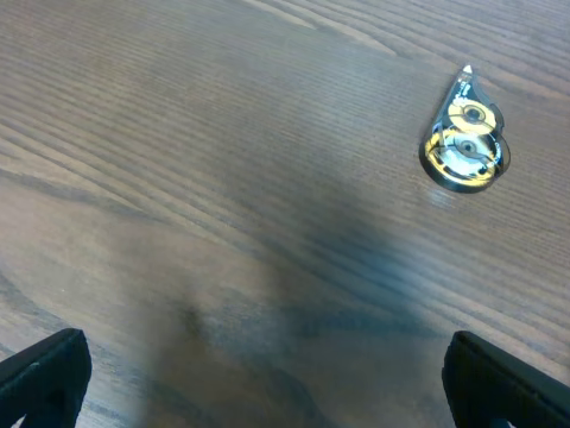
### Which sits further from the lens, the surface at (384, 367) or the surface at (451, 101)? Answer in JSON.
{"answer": "surface at (451, 101)"}

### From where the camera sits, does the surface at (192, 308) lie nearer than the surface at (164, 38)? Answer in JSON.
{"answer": true}

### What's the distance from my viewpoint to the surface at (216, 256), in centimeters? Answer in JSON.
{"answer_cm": 19.1}

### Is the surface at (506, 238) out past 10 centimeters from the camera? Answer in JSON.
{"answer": true}

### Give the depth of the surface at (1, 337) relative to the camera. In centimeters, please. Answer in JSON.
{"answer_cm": 16.1}

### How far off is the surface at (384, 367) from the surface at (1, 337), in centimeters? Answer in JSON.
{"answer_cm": 17.0}

